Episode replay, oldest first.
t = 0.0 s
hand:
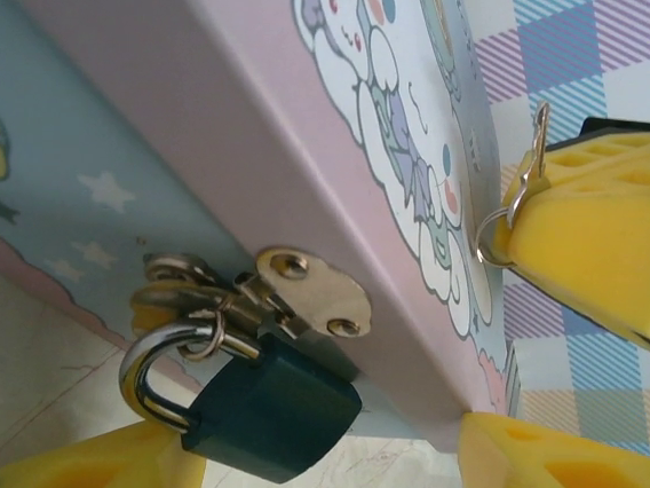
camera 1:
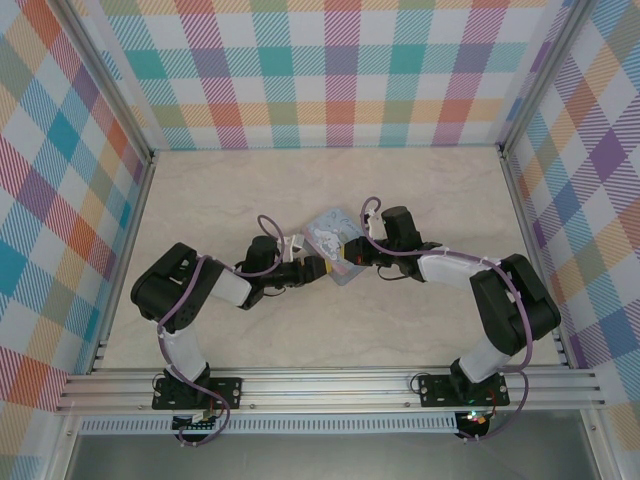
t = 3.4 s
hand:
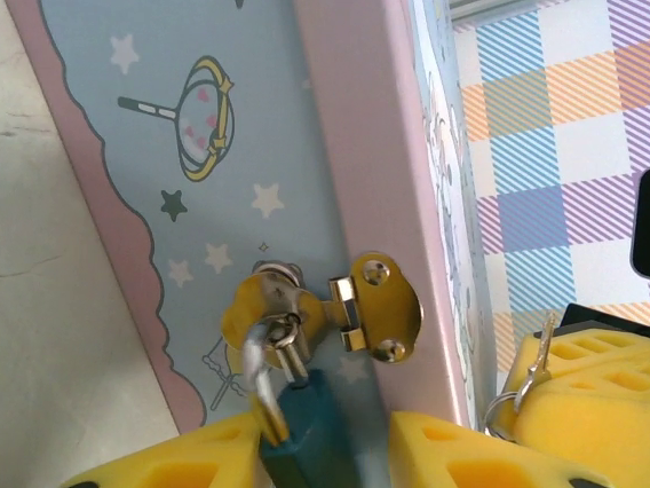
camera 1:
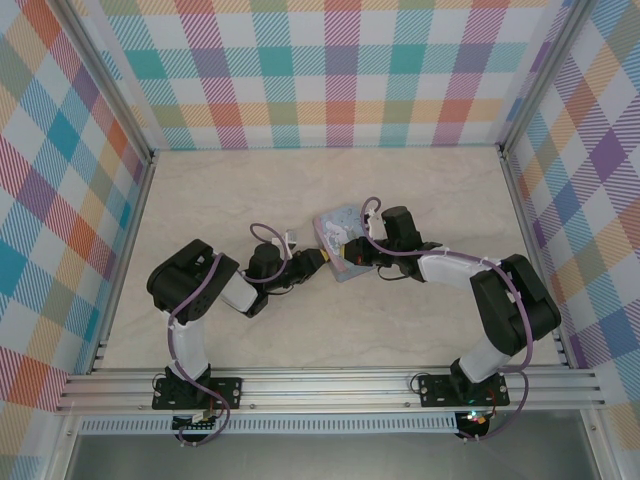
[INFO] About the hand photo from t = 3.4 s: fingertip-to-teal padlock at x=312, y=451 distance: 16 millimetres.
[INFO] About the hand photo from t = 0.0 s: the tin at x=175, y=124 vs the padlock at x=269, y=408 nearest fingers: The padlock.
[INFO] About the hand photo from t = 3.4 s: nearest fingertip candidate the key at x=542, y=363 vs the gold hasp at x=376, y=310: The gold hasp.
